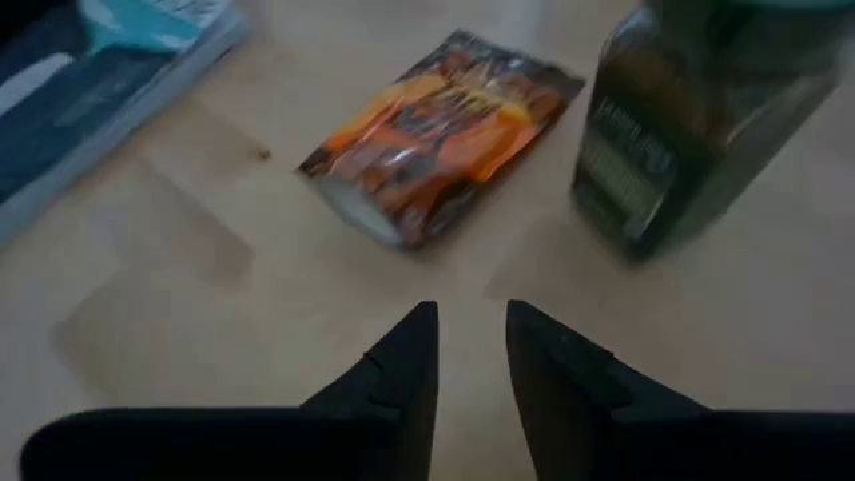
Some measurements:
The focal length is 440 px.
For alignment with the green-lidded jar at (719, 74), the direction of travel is right.
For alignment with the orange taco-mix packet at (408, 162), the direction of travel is left.
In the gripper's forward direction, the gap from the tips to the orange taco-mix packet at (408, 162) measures 8.0 cm.
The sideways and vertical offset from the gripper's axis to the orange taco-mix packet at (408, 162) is 2.0 cm to the left and 2.5 cm up.
